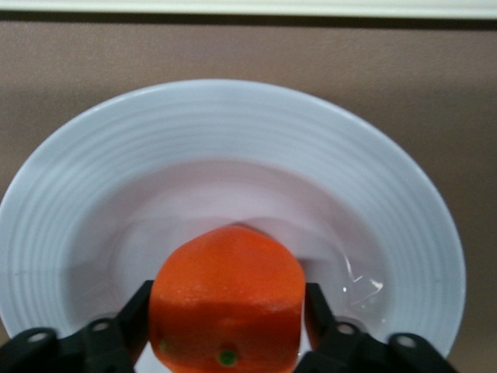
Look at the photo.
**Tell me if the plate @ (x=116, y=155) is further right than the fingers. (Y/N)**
N

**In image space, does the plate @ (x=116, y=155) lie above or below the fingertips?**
above

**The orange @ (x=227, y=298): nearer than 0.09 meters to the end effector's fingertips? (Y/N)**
Y

